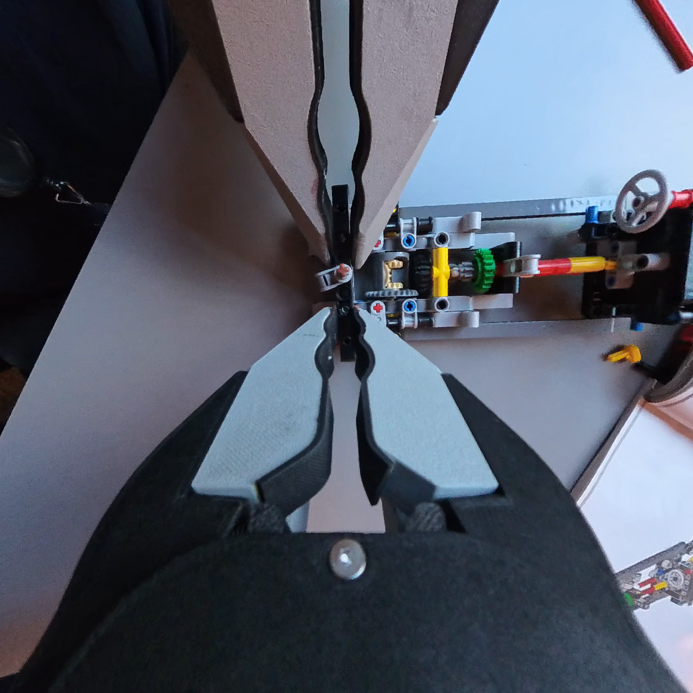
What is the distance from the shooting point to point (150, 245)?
0.556 ft

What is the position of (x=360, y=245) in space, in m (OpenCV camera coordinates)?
(0.006, -0.043, 0.131)

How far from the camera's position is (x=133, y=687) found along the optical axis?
38mm

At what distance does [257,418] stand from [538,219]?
0.196 m

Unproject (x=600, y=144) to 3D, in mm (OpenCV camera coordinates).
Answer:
(147, -117, 180)

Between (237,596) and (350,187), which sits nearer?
(237,596)

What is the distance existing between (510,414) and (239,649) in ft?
0.665

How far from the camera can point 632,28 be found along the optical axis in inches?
6.74

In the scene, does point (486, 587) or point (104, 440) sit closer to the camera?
point (486, 587)

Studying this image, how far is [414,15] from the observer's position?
81 mm

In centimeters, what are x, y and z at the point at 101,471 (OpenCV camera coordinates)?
(-14.6, 7.4, 18.7)

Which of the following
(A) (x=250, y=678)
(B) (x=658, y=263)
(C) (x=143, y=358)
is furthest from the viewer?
(C) (x=143, y=358)

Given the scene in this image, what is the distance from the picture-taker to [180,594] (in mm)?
46

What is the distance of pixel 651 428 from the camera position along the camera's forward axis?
21.0cm

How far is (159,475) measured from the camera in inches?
2.61

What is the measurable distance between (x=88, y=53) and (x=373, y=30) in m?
0.195

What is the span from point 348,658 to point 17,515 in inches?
9.87

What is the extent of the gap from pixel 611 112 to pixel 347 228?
0.567ft

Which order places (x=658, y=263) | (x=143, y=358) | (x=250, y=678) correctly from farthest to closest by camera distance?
(x=143, y=358), (x=658, y=263), (x=250, y=678)

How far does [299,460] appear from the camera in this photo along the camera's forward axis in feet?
0.228

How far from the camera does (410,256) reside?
0.162m

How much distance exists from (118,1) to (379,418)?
286mm

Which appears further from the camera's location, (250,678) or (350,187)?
(350,187)
